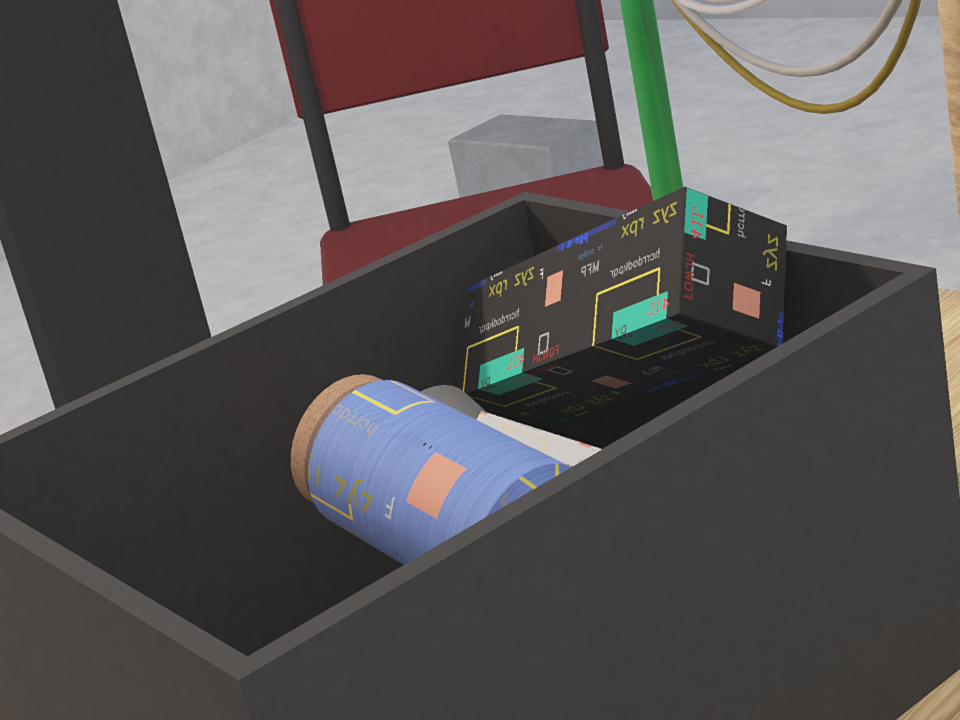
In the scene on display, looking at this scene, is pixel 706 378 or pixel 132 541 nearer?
pixel 132 541

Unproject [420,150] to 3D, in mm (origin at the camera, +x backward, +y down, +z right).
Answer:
(-4321, -507, -144)

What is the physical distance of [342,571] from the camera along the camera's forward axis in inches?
40.31

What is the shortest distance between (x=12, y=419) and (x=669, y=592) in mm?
2658

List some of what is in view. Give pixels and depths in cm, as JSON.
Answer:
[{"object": "box", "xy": [627, 309], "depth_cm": 88.4}]

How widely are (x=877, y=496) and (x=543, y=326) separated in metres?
0.201

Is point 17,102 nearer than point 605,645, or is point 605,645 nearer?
point 605,645

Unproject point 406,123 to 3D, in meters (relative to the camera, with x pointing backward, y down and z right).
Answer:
(-4.569, -0.605, -0.188)

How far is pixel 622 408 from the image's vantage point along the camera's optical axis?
1064 mm

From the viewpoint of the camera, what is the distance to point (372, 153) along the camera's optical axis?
4.379 metres

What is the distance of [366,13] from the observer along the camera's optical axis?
7.557 ft

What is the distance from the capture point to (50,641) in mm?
789

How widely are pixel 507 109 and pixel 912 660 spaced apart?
369.4cm

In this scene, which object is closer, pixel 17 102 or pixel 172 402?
pixel 172 402

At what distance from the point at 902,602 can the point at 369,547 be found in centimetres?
31.3

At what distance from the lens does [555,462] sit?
2.627 feet

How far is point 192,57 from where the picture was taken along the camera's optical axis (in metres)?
4.533

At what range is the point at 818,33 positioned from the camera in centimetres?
457.6
